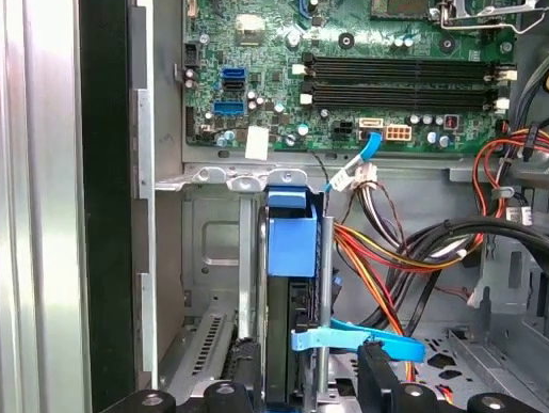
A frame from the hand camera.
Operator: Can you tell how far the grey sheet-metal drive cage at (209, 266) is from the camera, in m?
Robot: approx. 0.348 m
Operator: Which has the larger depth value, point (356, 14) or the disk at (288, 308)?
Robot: point (356, 14)
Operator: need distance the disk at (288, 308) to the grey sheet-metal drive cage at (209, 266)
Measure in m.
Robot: approx. 0.164 m
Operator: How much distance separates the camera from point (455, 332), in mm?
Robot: approx. 348 mm
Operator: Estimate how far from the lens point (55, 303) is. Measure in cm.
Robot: approx. 35.9 cm
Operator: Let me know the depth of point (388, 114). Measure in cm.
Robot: approx. 31.6 cm
